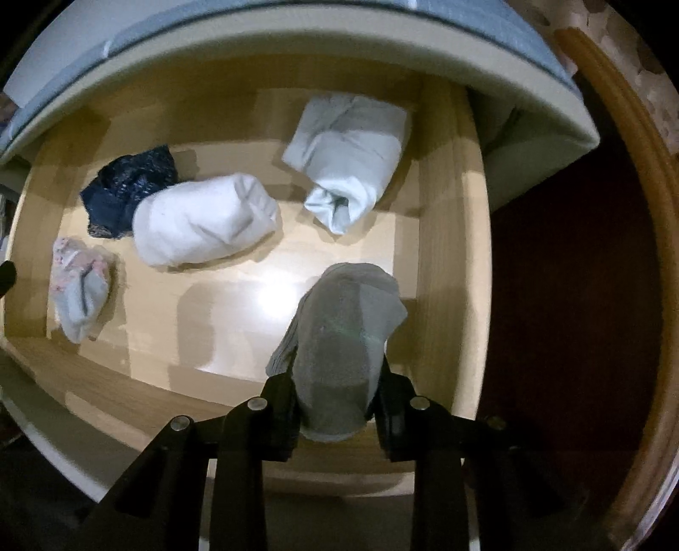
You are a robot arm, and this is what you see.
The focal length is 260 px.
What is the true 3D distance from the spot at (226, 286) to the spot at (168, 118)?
~18.7 centimeters

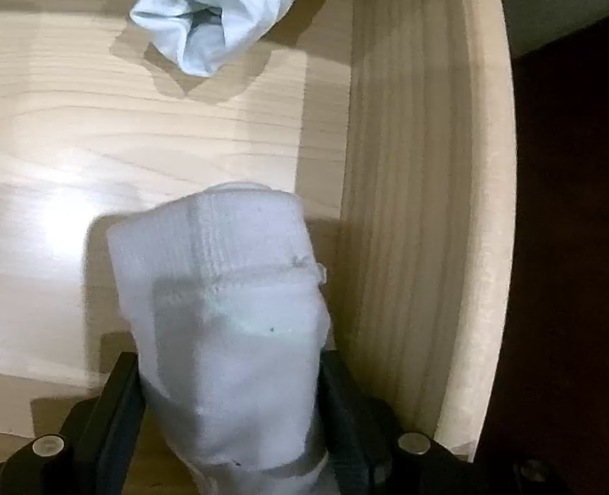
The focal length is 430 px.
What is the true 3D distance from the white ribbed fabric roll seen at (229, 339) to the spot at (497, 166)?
~6.6 centimeters

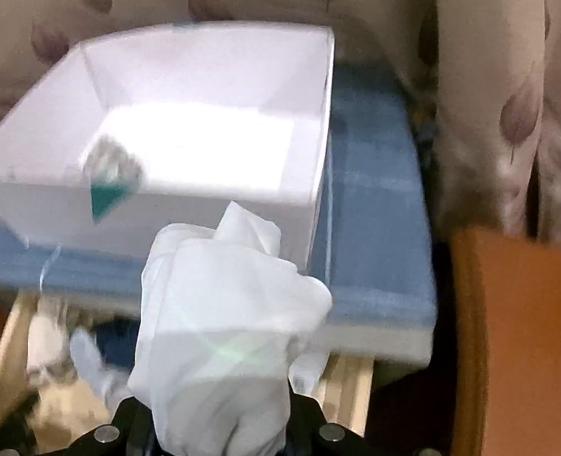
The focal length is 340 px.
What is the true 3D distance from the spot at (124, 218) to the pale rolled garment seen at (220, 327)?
~16.5 centimeters

